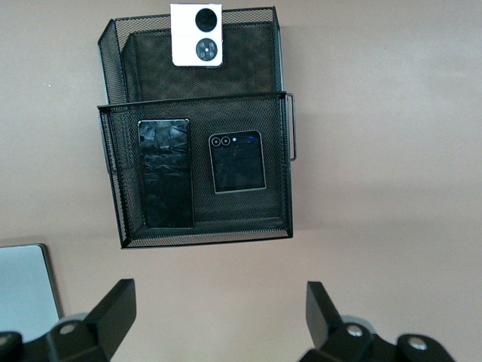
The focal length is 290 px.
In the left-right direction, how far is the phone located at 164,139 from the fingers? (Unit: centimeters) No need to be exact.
Best guess: 10 cm to the left.
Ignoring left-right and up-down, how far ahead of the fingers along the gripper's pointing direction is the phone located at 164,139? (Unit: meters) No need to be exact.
The phone located at 164,139: 0.25 m.
